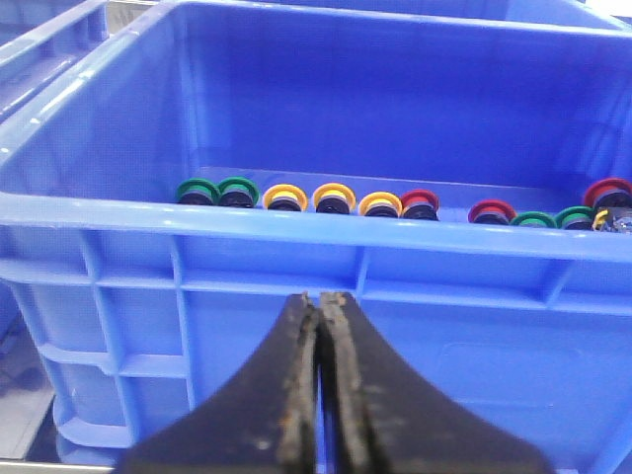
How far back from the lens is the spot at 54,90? About 0.230 m
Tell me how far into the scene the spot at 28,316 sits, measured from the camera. About 0.190 m
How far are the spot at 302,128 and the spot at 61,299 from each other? About 0.323 m
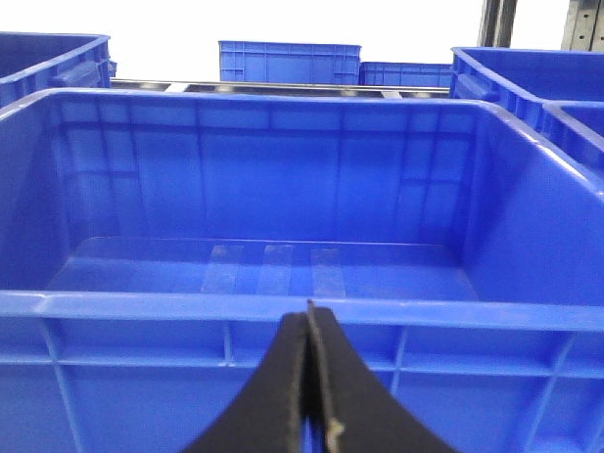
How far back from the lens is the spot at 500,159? About 0.412 m
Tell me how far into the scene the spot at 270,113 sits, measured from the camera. About 0.452 m
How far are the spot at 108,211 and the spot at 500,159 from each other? About 0.384 m
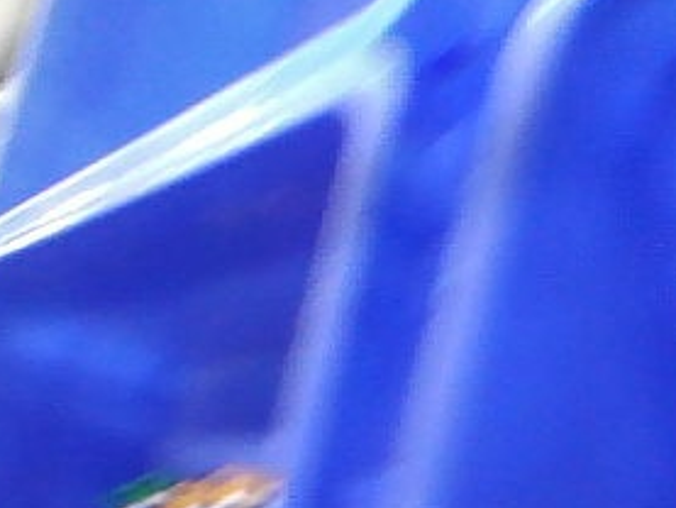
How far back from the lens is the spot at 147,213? About 0.463 m
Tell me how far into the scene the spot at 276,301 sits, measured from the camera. About 0.536 m
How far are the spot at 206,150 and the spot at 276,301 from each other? About 0.146 m
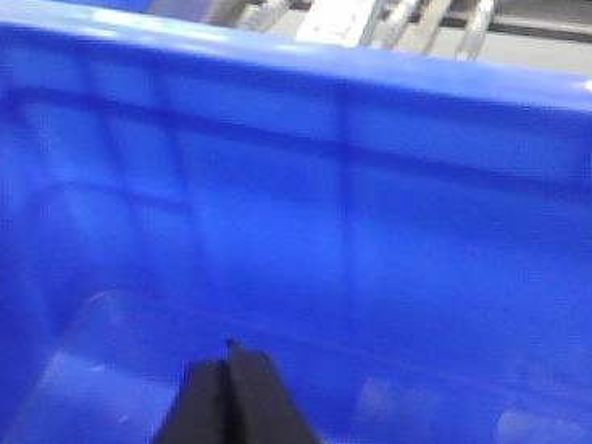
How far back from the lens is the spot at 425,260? About 0.289 m
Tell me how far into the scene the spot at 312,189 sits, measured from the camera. About 0.278 m
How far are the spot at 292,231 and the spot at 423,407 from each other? About 0.096 m
